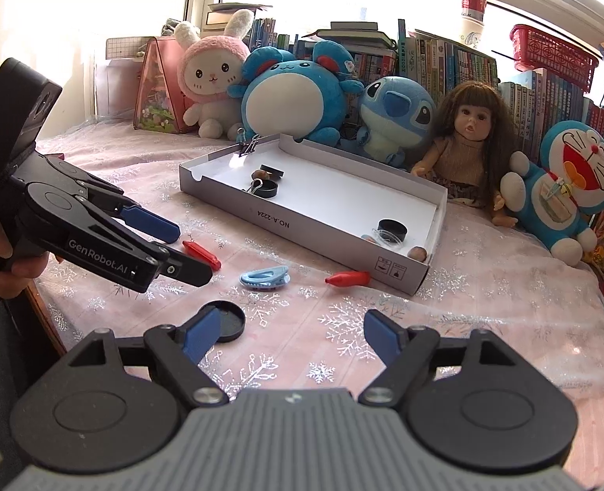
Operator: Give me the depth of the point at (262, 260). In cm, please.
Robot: The camera is 25.6 centimetres from the point at (262, 260).
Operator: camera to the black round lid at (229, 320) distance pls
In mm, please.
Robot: The depth is 193 millimetres.
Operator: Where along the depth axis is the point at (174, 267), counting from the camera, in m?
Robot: It's 0.179 metres away.
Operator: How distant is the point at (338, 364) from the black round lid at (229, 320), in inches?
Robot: Straight line: 3.1 inches.
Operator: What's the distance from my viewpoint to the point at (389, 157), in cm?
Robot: The point at (389, 157) sits about 46.8 centimetres away.
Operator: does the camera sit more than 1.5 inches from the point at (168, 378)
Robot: Yes.
